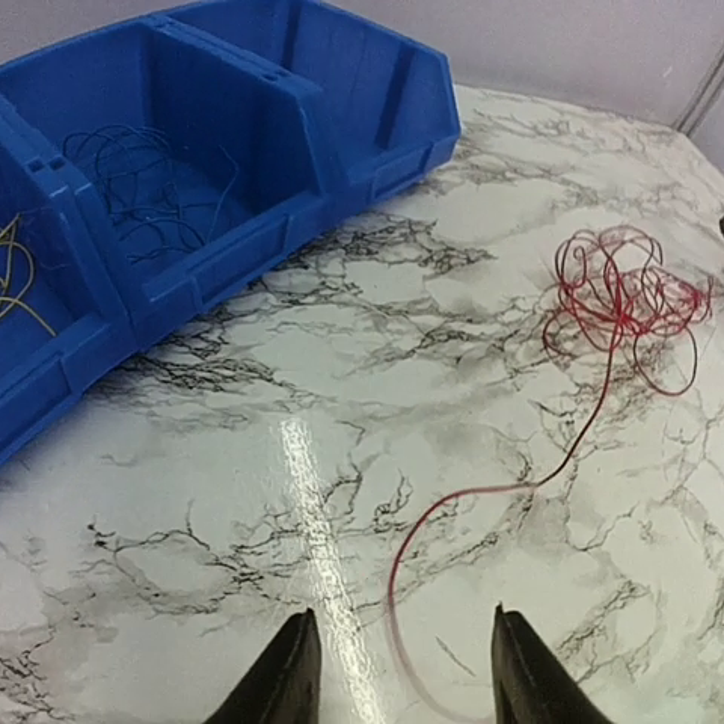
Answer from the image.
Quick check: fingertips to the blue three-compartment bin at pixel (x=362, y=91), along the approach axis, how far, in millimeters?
416

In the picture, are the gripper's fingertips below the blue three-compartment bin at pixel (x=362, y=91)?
yes

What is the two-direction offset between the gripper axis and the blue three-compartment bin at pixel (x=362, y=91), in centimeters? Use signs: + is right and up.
(-3.7, 14.6)

